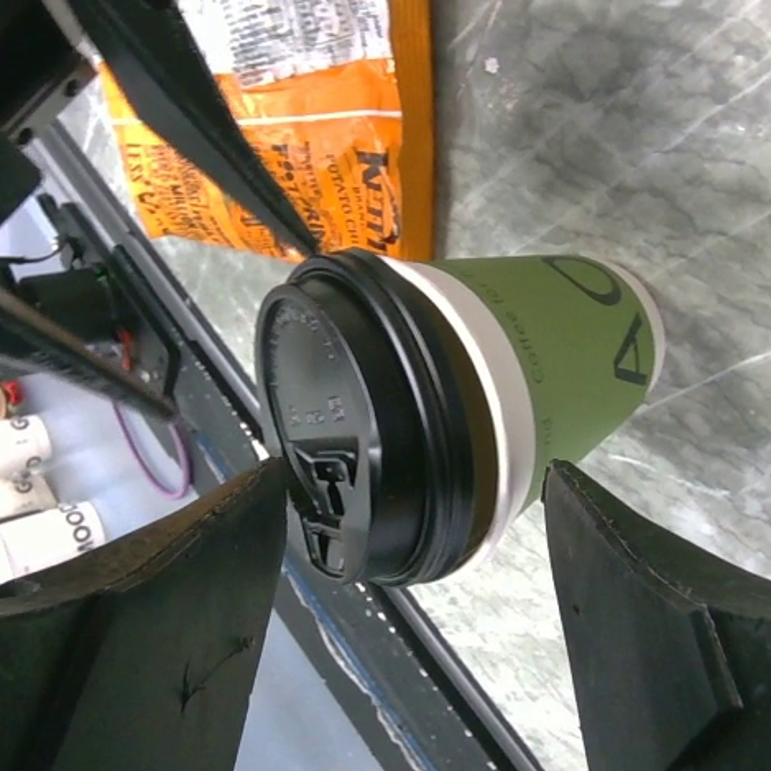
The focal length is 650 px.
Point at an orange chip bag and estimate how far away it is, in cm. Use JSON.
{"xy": [341, 135], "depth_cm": 27.5}
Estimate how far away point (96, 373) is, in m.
0.169
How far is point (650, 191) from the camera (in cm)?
21.4
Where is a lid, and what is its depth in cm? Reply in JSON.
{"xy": [367, 423], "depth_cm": 13.4}
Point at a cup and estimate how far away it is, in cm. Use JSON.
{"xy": [429, 387], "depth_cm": 13.5}
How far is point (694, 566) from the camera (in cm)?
8.5
